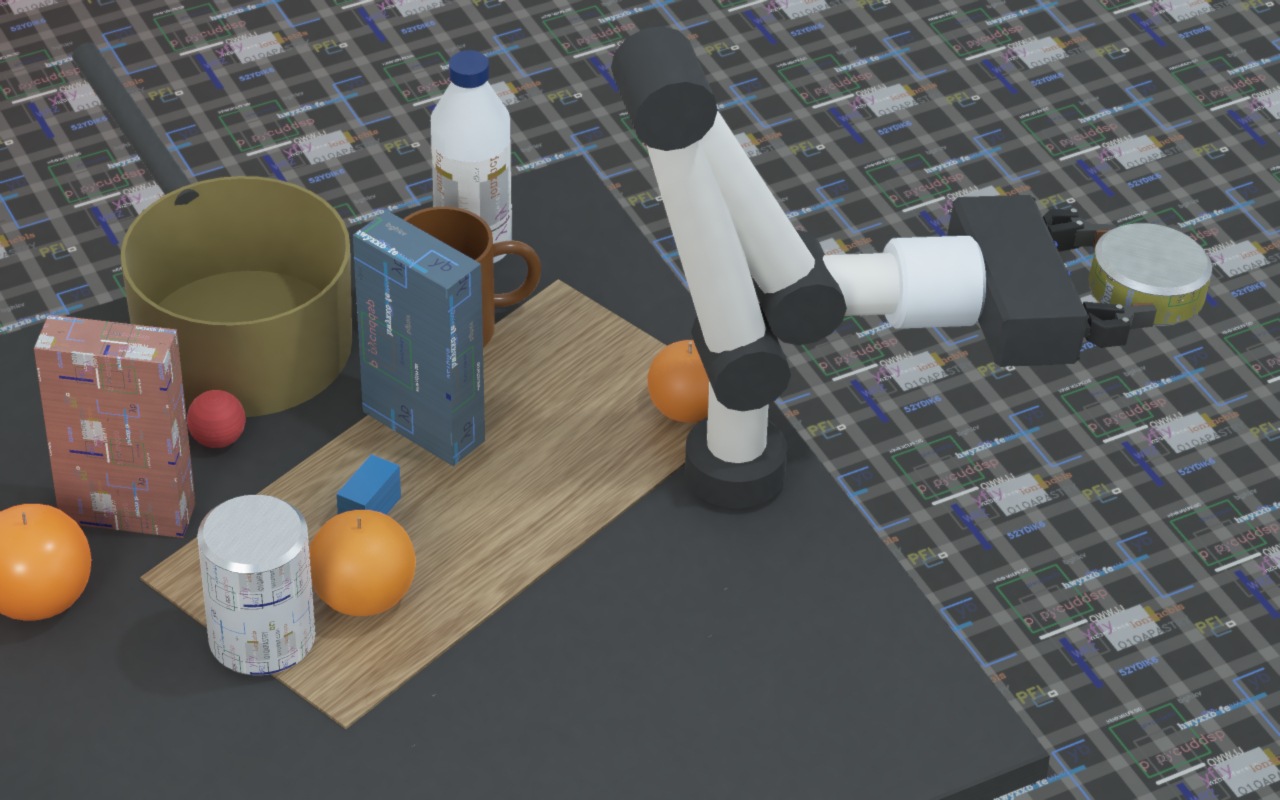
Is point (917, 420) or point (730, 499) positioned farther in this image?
point (917, 420)

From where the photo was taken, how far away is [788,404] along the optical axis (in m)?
3.848

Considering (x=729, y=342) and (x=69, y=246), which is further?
(x=69, y=246)

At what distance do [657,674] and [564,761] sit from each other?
0.102m

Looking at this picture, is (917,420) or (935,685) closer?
(935,685)

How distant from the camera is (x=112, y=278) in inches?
157.02

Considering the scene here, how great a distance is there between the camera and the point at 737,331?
235.8cm

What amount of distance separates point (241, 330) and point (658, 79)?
44.1 centimetres

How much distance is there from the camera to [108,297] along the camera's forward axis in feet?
13.005

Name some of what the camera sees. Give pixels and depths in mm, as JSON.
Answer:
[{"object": "ball", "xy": [216, 419], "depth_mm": 2476}, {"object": "bottle", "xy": [473, 146], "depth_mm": 2574}]

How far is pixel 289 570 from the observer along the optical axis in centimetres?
227.8

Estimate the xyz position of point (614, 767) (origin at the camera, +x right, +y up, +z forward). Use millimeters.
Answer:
(-17, -248, 2287)

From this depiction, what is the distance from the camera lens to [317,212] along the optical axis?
2.577 meters

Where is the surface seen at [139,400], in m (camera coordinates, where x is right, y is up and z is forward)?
(-0.347, 0.000, 2.348)

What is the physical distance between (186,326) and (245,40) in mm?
1906

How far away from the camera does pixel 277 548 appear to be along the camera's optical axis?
2.275m

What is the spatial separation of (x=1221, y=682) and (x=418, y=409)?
135.0 centimetres

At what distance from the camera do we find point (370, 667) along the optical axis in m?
2.346
